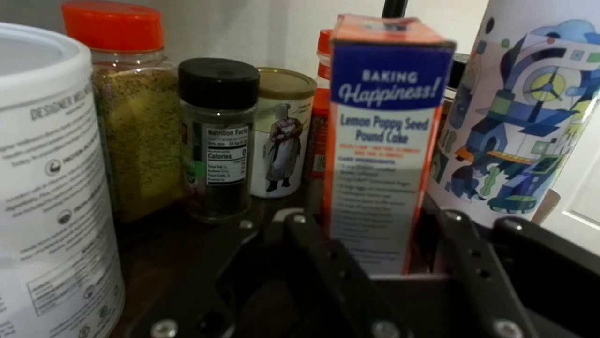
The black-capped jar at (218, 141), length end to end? 12.3cm
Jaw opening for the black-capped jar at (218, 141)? 5.0cm
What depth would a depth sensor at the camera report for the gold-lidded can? 28.4cm
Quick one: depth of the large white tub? 12.4cm
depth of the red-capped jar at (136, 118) 22.5cm
